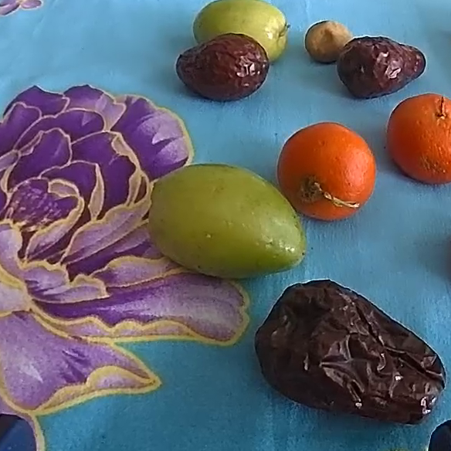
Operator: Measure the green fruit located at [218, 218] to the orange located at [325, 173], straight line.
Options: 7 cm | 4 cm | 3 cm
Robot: 4 cm
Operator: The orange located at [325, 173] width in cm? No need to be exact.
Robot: 4 cm
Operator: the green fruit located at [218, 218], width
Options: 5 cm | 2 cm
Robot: 5 cm
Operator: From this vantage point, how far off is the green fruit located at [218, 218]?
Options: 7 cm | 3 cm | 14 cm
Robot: 14 cm
